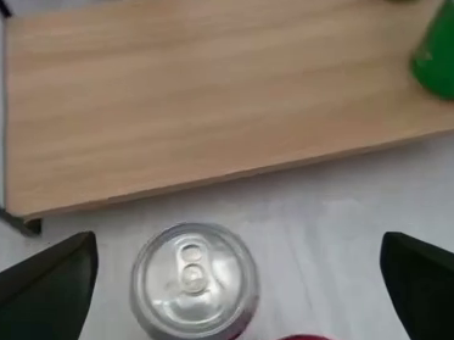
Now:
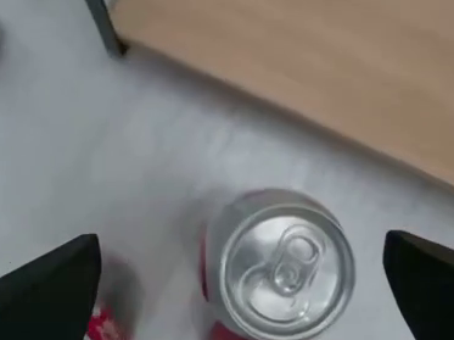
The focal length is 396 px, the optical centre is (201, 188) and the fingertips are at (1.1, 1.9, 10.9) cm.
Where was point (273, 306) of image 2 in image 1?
[197, 307]
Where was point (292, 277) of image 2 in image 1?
[197, 277]
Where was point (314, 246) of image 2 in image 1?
[198, 248]
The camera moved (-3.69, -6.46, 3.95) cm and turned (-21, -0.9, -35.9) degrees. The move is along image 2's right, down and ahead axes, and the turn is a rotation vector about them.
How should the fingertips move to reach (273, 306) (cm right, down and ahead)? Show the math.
In image 1: (197, 307)
Lens distortion: small
With the camera's turn undone = (197, 307) rotated by (21, 0.9, 35.9) degrees = (180, 145)
Disparity in y = 145 - 306 = -161 px
Pixels from centre = 145 - 188 = -43 px
Depth = (focal length * move down - pixels from centre * move ahead) / disparity = (396 * (-6.46) - (-43) * 3.95) / (-161) = (-2558.16 - (-169.85)) / (-161) = -2388.31 / (-161) = 14.8 cm
Right of the camera = (x - centre x) * depth / focal length = (273 - 201) * 14.8 / 396 = 2.7 cm
Down from the camera = (y - centre y) * depth / focal length = (306 - 188) * 14.8 / 396 = 4.4 cm
From the fingertips = (right, down, depth) - fingertips = (2.7, 4.4, 14.8) - (1.1, 1.9, 10.9) = (1.6, 2.5, 3.9) cm
If I closed now, would that point be between the fingertips? no
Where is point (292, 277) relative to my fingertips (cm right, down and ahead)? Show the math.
In image 1: (197, 277)
Lens distortion: small
With the camera's turn undone = (197, 277) rotated by (21, 0.9, 35.9) degrees = (196, 122)
Disparity in y = 122 - 277 = -155 px
Pixels from centre = 122 - 188 = -66 px
Depth = (focal length * move down - pixels from centre * move ahead) / disparity = (396 * (-6.46) - (-66) * 3.95) / (-155) = (-2558.16 - (-260.7)) / (-155) = -2297.46 / (-155) = 14.8 cm
Right of the camera = (x - centre x) * depth / focal length = (292 - 201) * 14.8 / 396 = 3.4 cm
Down from the camera = (y - centre y) * depth / focal length = (277 - 188) * 14.8 / 396 = 3.3 cm
From the fingertips = (right, down, depth) - fingertips = (3.4, 3.3, 14.8) - (1.1, 1.9, 10.9) = (2.3, 1.4, 3.9) cm
If I closed now, would that point be between the fingertips? no
